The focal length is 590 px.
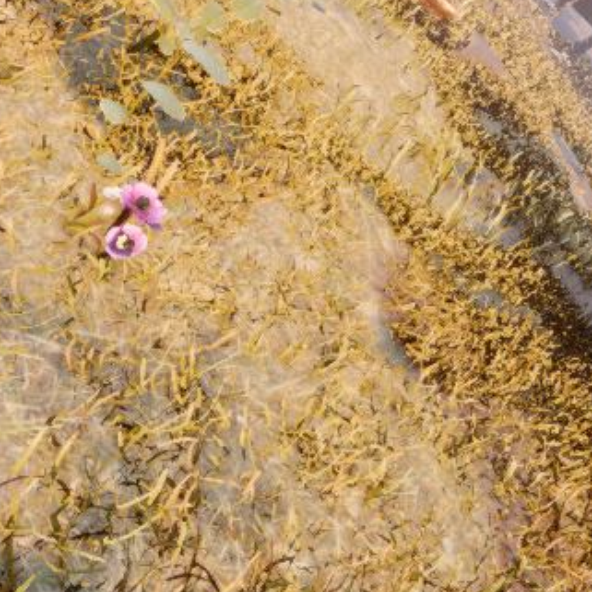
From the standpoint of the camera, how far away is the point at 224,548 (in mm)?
4416

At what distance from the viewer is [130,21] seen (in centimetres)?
713

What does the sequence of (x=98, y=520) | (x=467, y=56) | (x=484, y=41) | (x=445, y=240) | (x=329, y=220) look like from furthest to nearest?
(x=484, y=41), (x=467, y=56), (x=445, y=240), (x=329, y=220), (x=98, y=520)

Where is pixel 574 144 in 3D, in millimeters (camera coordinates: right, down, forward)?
(16467, -8858, 31771)

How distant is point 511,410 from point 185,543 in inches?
197

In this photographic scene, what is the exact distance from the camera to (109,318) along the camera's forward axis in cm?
516

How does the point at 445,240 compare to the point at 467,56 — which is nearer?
the point at 445,240

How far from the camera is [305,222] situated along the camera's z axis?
24.3 feet

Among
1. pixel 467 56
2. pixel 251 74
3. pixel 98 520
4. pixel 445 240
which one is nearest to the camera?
pixel 98 520

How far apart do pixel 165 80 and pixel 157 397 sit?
4004 millimetres

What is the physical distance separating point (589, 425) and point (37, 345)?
6972mm

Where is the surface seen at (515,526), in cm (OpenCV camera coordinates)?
(233, 238, 634)

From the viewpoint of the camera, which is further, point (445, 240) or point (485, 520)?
point (445, 240)

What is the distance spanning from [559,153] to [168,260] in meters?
24.3

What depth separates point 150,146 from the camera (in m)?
6.40

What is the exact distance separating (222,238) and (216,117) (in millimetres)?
1740

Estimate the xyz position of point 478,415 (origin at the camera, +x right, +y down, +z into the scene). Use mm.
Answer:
(2292, 1462, 7366)

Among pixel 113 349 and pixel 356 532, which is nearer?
pixel 113 349

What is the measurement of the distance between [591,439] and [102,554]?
22.6 ft

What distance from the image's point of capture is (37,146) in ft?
17.3

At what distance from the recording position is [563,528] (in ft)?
21.1

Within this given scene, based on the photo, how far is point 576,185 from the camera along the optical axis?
82.3 ft

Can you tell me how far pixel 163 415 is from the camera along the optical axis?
4868 mm
